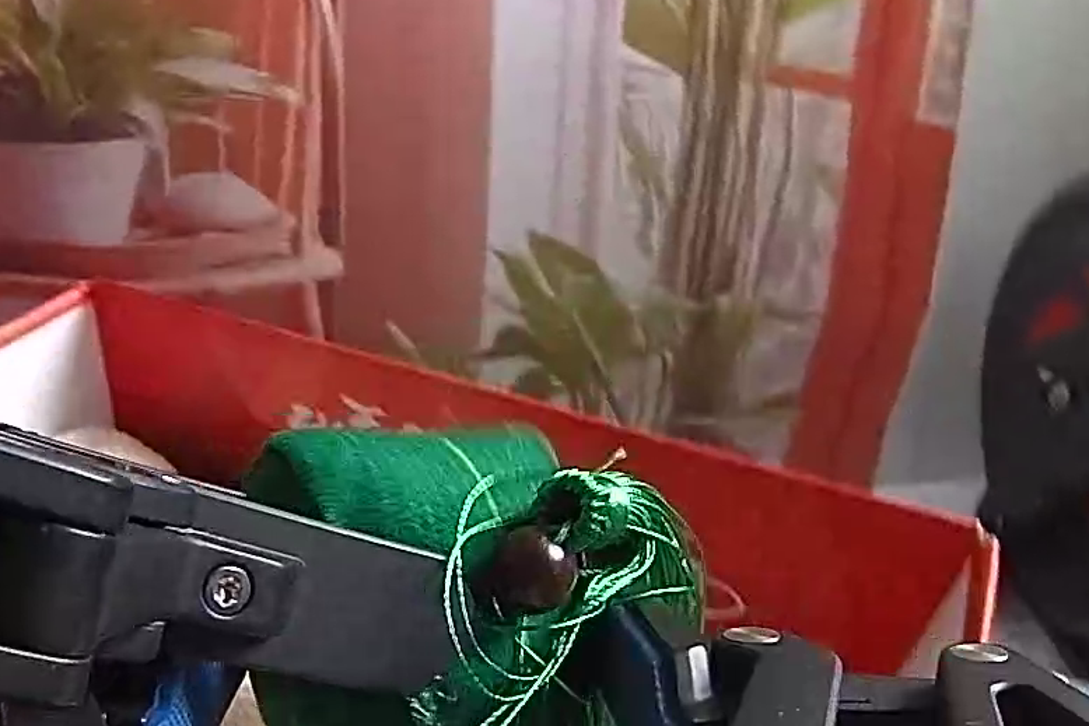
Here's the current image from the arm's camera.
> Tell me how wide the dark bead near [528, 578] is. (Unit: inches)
0.4
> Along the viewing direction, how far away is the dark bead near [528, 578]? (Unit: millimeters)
123
